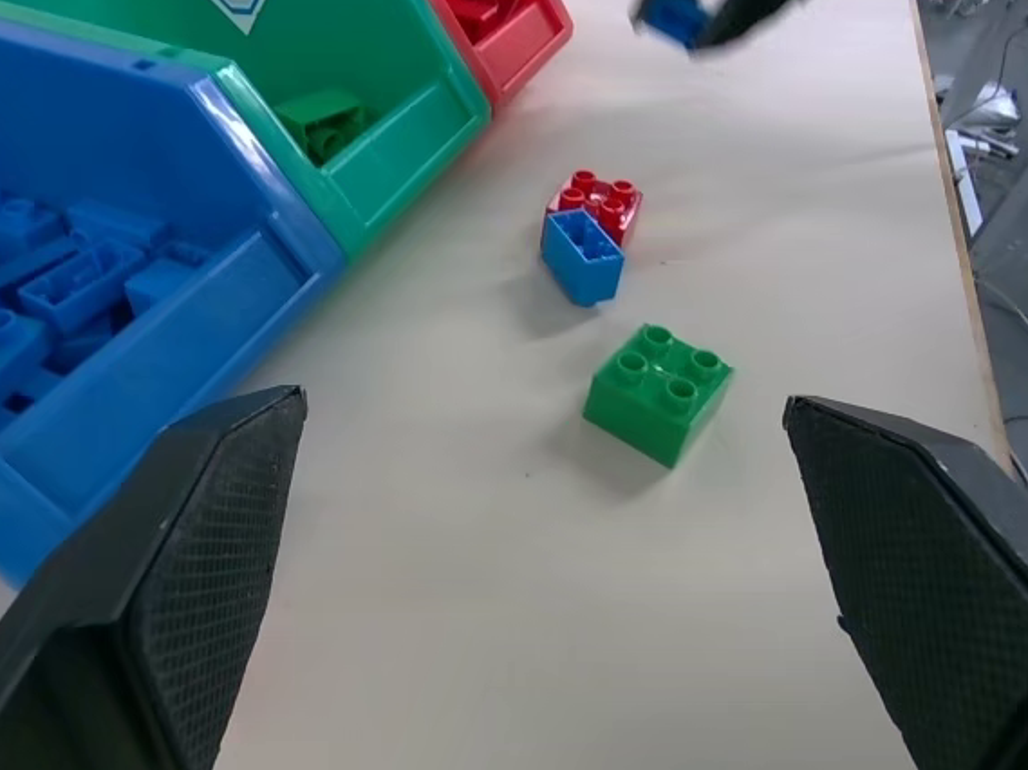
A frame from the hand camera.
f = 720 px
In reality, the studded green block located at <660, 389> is 3.3 centimeters wide.
